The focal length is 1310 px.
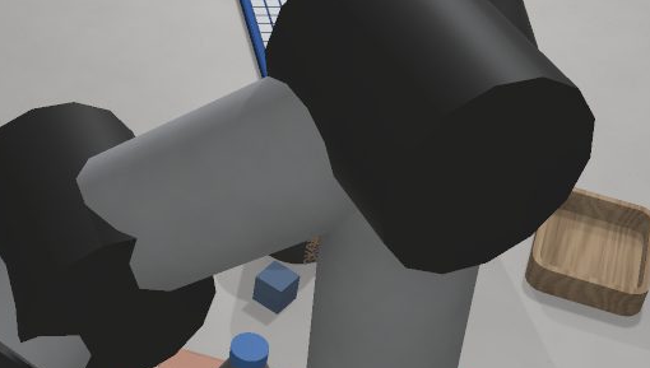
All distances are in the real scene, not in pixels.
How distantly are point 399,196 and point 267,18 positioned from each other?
110.8cm

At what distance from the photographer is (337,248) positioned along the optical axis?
0.611m

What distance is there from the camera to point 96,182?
0.638 metres

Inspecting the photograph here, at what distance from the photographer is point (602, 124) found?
5.124ft

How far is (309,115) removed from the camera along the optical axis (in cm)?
56.7

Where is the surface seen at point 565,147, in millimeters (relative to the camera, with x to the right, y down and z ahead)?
(101, -16, 555)

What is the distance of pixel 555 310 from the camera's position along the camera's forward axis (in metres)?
1.304

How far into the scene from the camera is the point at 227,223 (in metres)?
0.600

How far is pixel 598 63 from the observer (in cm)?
166.4

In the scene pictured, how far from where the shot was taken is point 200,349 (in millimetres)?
1198

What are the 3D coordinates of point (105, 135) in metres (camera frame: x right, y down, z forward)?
(-0.116, -0.025, 0.686)

